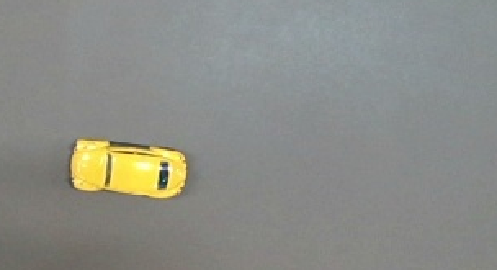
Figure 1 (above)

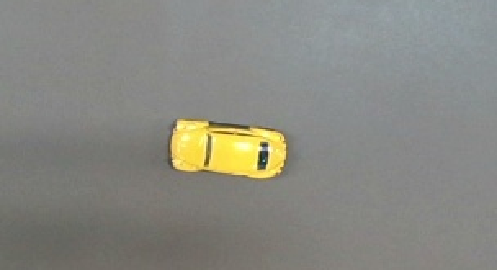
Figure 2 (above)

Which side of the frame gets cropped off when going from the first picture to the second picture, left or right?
right

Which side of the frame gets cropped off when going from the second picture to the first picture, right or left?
left

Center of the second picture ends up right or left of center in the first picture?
left

